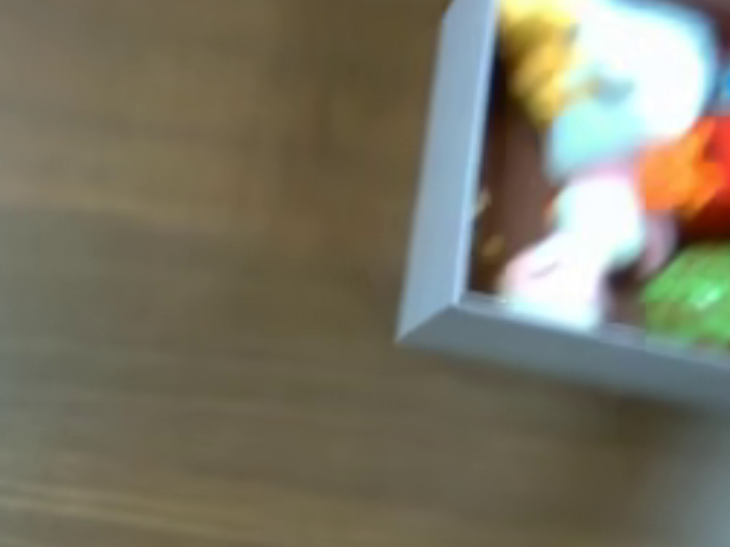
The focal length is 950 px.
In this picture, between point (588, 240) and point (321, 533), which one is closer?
point (321, 533)

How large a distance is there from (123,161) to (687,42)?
0.919ft

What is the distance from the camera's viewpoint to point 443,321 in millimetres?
437

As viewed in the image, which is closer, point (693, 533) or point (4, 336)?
point (4, 336)

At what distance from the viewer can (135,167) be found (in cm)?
48.2

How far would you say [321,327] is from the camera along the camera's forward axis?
18.98 inches

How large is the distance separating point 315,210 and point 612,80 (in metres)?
0.156

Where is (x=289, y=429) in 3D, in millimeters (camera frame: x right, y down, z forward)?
(-38, 78, 464)

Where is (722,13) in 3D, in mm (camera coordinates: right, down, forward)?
(180, -131, 513)

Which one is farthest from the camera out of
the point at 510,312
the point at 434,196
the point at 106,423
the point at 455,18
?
the point at 455,18

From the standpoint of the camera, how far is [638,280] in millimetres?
516

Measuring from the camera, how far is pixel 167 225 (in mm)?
478

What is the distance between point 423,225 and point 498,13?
0.106 m

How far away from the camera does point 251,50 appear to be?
515 mm

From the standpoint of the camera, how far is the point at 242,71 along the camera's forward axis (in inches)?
20.09

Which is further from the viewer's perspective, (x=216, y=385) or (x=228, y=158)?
(x=228, y=158)

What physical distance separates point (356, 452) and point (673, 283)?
0.179m

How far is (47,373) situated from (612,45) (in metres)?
0.311

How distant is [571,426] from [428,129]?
6.85 inches

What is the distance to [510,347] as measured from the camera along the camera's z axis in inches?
18.13

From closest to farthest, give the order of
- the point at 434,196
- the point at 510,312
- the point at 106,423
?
the point at 510,312, the point at 106,423, the point at 434,196

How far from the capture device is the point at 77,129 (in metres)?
0.481

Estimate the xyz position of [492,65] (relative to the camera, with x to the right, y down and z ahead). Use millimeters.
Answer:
(68, -112, 537)
